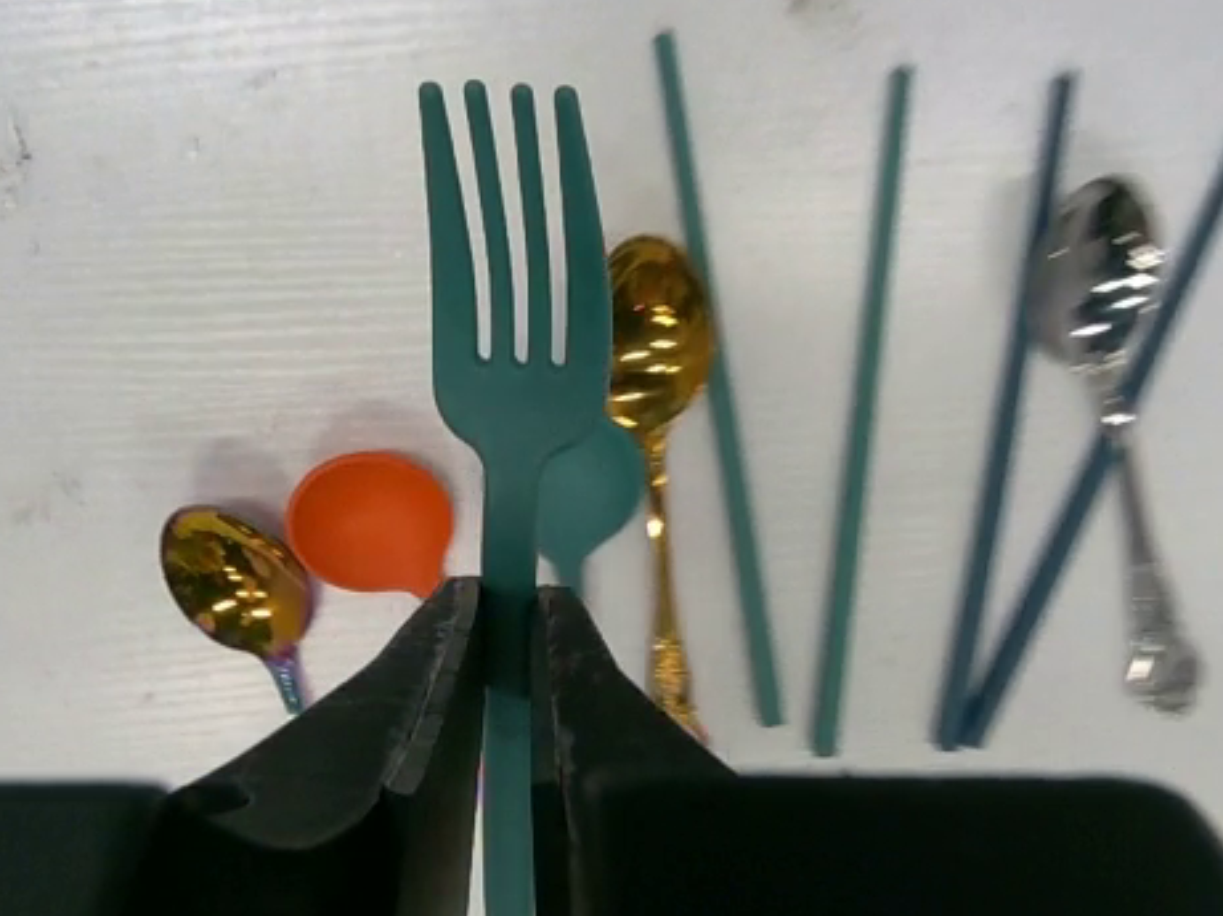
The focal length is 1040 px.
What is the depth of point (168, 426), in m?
0.263
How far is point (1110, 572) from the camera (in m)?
0.294
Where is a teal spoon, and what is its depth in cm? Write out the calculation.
Position in the image: (592, 484)
Edge pixels: (546, 559), (627, 434)
Apparent span = sqrt((627 - 546)^2 + (559 - 434)^2) = 149 px
True span: about 3.9 cm
Distance = focal length * true span / apparent span = 1040 * 3.9 / 149 = 27.2 cm
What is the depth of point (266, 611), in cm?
26.2
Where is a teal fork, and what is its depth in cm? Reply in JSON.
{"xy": [521, 410], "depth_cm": 13.1}
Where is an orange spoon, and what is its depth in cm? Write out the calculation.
Position in the image: (367, 521)
Edge pixels: (287, 514), (451, 528)
Apparent span = sqrt((451 - 287)^2 + (528 - 514)^2) = 165 px
True span: about 4.1 cm
Distance = focal length * true span / apparent span = 1040 * 4.1 / 165 = 25.8 cm
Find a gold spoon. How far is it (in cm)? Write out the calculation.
Position in the image: (237, 582)
Edge pixels: (213, 637), (290, 554)
Apparent span = sqrt((290 - 213)^2 + (637 - 554)^2) = 113 px
True span: about 2.9 cm
Distance = focal length * true span / apparent span = 1040 * 2.9 / 113 = 26.7 cm
